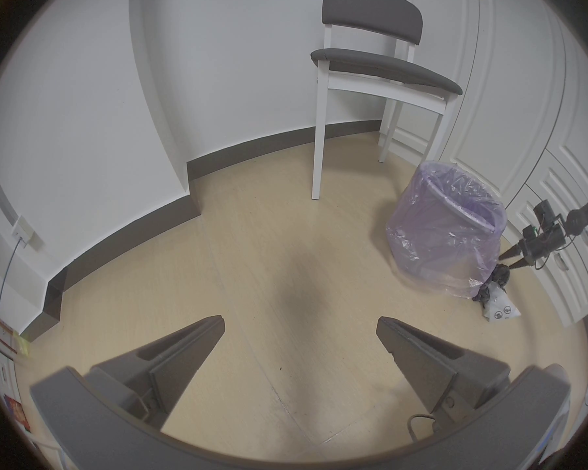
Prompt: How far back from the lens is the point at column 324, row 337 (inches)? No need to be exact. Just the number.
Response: 12

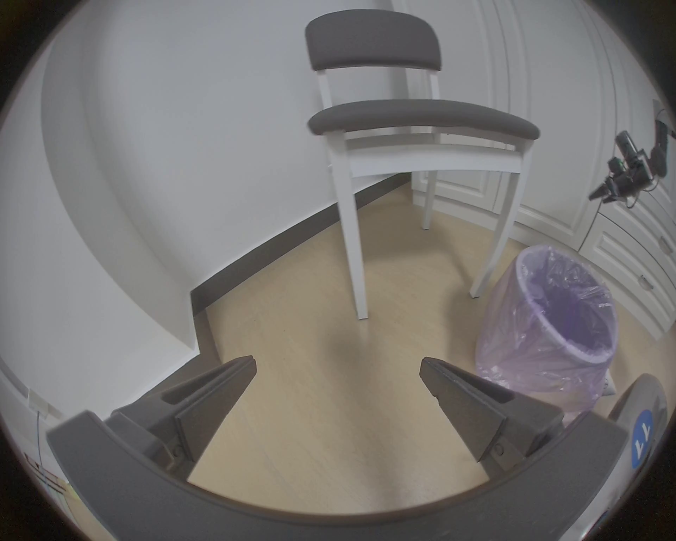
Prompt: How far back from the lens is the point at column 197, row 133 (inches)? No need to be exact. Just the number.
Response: 14

